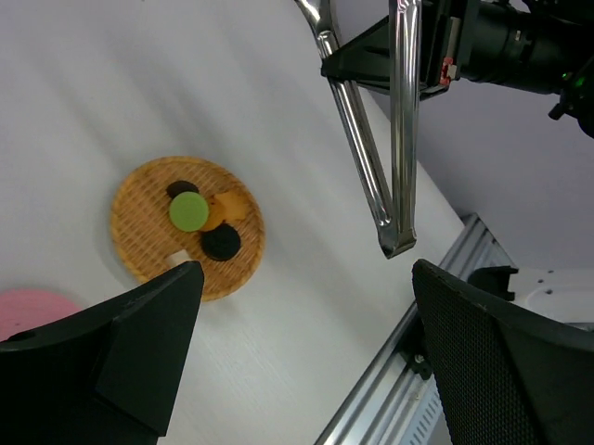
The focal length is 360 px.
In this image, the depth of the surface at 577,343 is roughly 0.068 m.
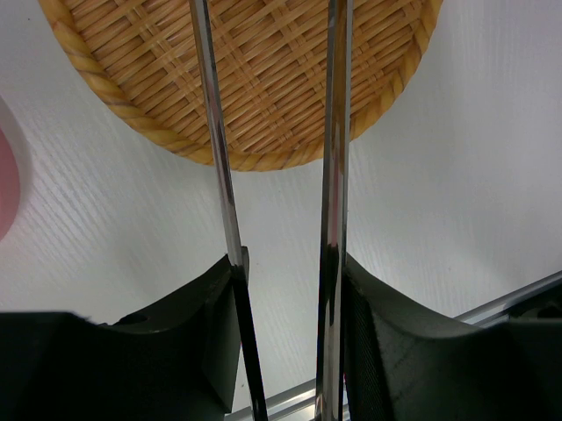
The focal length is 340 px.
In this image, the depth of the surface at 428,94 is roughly 0.208 m.
